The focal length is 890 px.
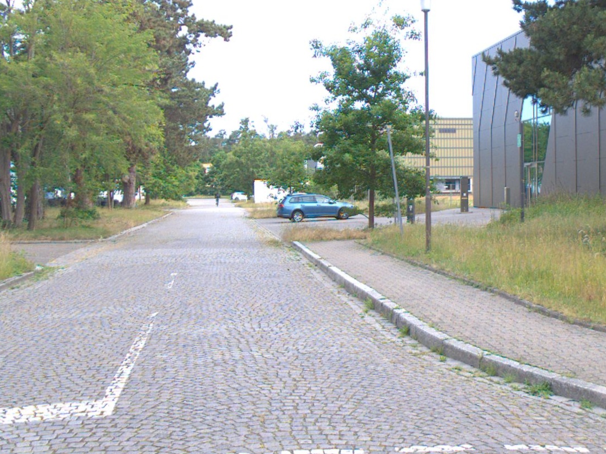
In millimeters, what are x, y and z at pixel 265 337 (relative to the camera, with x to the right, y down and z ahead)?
(-403, 1149, 9905)

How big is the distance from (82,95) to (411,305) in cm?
2063

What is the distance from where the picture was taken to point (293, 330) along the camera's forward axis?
10612mm

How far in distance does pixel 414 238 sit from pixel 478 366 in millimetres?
12257

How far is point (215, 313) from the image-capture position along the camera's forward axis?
1183cm

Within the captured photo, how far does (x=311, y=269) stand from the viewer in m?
19.6

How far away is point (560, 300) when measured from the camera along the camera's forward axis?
10.7 metres

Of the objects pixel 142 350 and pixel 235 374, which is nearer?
pixel 235 374

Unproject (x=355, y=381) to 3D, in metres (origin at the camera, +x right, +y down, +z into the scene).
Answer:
(0.45, 1.25, 7.62)

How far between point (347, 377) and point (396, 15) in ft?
71.6

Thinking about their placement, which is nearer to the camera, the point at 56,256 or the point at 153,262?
the point at 153,262

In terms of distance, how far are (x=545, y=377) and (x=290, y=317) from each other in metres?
4.68

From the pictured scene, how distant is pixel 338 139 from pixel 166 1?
58.7 feet

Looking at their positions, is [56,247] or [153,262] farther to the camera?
[56,247]

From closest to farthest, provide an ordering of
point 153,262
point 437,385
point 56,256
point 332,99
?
point 437,385
point 153,262
point 56,256
point 332,99

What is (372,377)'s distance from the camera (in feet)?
25.7

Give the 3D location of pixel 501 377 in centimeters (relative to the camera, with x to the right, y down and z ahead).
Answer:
(180, 131, 801)

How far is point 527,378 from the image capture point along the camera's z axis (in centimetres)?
769

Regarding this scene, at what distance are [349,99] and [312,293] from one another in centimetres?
1643

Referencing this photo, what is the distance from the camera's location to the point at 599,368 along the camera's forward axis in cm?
762

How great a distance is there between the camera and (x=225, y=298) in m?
13.6

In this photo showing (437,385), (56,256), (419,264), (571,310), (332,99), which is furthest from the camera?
(332,99)

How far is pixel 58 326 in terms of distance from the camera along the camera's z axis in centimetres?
1118
